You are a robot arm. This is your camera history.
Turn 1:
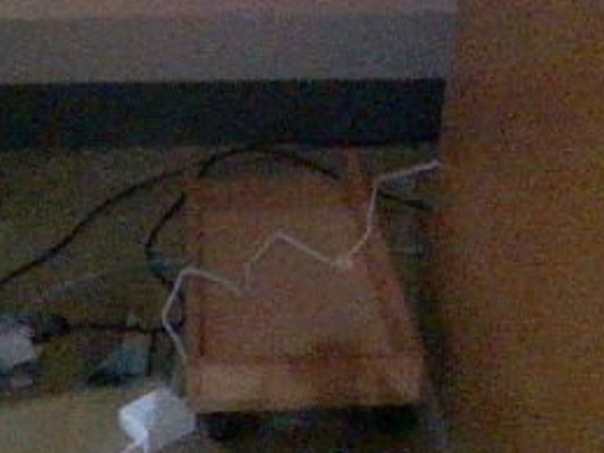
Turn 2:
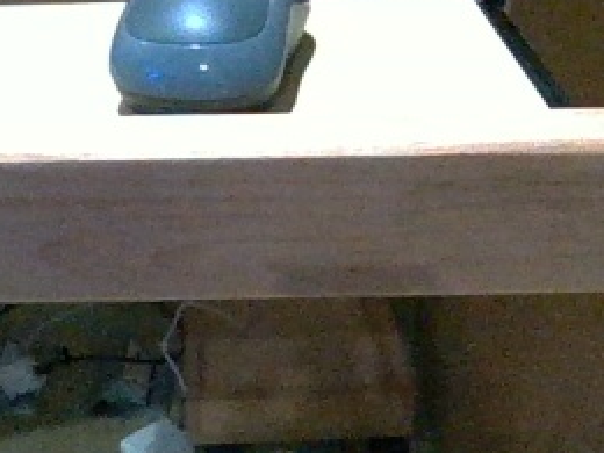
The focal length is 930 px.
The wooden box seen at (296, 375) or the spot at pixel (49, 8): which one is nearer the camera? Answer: Of the spot at pixel (49, 8) and the wooden box seen at (296, 375), the one nearer the lens is the spot at pixel (49, 8).
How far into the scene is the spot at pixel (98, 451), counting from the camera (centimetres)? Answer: The range from the camera to the spot at pixel (98, 451) is 112.0 centimetres.
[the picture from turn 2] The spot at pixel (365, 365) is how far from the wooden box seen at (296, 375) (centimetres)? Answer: The real-world distance between the wooden box seen at (296, 375) and the spot at pixel (365, 365) is approximately 8.3 centimetres.
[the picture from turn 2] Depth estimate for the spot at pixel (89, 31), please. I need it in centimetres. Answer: The camera's distance to the spot at pixel (89, 31) comes out to 34.3 centimetres.
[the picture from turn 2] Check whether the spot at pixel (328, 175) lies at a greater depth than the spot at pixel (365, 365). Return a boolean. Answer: false
